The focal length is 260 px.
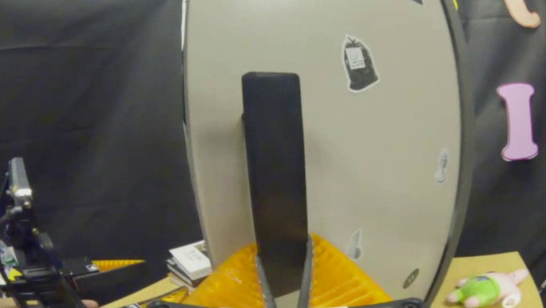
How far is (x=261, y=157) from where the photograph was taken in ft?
0.396

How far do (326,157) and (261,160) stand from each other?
54mm

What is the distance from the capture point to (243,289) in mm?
96

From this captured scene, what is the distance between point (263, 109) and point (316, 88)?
0.051 meters

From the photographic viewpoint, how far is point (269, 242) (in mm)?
130

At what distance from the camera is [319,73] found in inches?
5.92

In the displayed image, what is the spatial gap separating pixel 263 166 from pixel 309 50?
0.088 meters

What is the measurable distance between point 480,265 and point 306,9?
32.48 inches

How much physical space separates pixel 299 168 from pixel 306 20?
10.8cm

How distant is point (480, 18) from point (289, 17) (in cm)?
109.6

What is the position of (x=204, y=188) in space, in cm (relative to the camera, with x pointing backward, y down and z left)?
(-13.7, 2.2, 3.8)

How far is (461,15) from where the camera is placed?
0.673m

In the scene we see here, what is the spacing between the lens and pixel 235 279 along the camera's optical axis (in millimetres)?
103

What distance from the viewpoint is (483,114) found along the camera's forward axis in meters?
0.692

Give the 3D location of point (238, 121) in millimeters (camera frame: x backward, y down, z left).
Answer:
(-142, -21, 20)

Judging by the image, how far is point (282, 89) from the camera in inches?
4.61

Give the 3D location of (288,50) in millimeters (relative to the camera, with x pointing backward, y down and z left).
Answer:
(-145, -71, -9)

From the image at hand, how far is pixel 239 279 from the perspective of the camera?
4.05 inches
